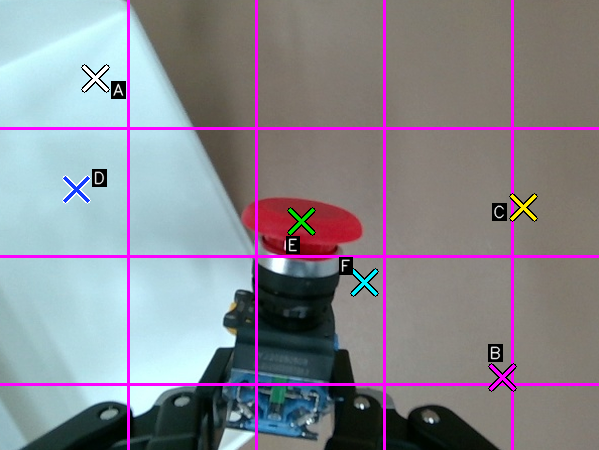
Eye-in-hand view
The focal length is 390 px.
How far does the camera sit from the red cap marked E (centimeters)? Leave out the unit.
12.2

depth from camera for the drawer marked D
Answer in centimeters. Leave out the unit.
27.4

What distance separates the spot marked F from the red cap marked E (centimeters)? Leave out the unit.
29.4

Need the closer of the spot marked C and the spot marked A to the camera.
spot marked A

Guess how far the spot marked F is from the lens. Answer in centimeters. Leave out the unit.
40.1

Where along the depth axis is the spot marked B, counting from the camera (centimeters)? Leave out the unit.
41.1

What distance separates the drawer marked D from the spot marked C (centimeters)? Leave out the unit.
41.5

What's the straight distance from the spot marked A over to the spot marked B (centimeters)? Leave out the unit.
46.8

